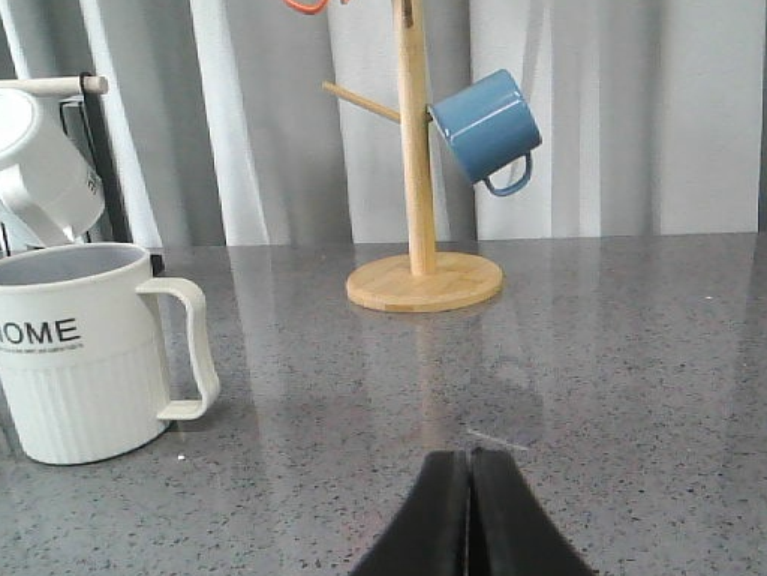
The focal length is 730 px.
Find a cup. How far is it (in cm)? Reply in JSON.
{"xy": [75, 320], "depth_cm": 34.7}
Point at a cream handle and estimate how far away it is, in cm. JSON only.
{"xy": [186, 410], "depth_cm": 39.6}
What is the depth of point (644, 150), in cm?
72.6
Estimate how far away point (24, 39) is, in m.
0.711
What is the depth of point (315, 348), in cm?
50.5
